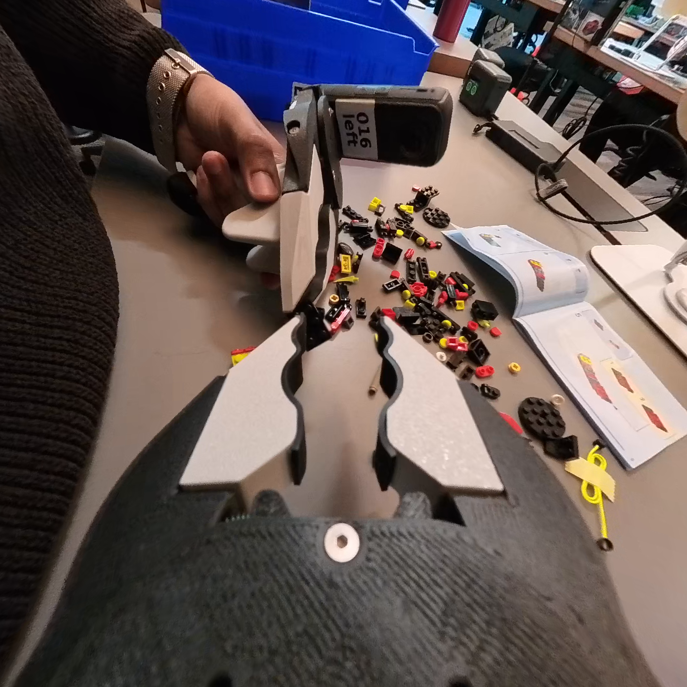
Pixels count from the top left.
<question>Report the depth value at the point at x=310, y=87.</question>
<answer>7.2 inches</answer>
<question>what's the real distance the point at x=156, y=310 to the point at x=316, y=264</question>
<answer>4.4 inches</answer>
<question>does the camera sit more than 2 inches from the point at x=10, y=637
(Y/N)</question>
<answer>Y</answer>
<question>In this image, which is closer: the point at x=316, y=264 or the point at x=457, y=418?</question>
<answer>the point at x=457, y=418</answer>
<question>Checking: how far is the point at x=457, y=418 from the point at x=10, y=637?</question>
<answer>7.0 inches</answer>
